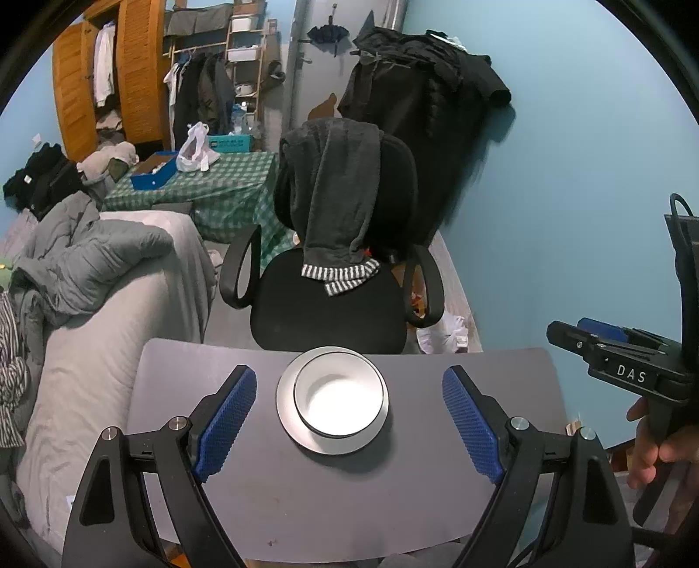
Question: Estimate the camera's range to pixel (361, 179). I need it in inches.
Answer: About 29.5 in from the camera.

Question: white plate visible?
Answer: Yep

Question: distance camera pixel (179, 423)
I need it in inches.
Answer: I'd say 2.9 in.

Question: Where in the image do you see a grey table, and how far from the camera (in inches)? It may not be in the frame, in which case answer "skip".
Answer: (306, 490), 13.0 in

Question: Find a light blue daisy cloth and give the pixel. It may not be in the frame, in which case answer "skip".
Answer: skip

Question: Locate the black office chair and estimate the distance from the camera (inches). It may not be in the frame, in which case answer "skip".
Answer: (334, 302), 32.1 in

